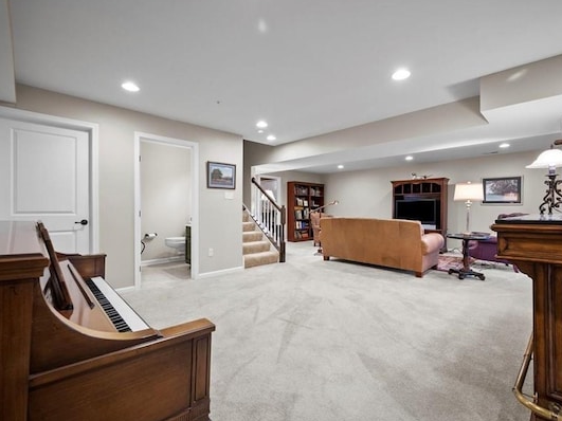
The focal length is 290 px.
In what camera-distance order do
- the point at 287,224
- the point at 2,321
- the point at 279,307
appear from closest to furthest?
the point at 2,321, the point at 279,307, the point at 287,224

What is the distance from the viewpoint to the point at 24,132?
2.97m

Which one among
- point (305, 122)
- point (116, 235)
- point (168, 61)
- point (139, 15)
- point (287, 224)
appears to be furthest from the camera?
point (287, 224)

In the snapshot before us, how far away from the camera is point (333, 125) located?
4.31 metres

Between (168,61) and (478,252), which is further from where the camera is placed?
(478,252)

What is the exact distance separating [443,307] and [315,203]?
6662 mm

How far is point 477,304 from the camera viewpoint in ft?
9.68

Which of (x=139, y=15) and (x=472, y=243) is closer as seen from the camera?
(x=139, y=15)

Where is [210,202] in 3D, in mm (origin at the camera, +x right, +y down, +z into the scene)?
(-1071, -120, 4348)

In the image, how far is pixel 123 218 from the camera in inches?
139

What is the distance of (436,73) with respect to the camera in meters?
2.63

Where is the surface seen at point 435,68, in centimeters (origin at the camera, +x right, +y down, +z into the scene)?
(139, -128, 254)

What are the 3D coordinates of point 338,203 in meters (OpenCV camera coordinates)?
(1.87, -0.22, 9.22)

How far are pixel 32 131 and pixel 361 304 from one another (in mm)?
3874

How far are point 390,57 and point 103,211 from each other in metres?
3.42

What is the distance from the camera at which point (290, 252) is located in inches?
263

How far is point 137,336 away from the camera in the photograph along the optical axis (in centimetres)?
72

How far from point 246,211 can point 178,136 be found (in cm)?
241

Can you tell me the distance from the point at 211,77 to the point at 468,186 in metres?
4.36

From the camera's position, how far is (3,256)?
0.52 metres

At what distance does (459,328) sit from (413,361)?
0.79m

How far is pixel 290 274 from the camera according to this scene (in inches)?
171

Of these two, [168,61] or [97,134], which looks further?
[97,134]
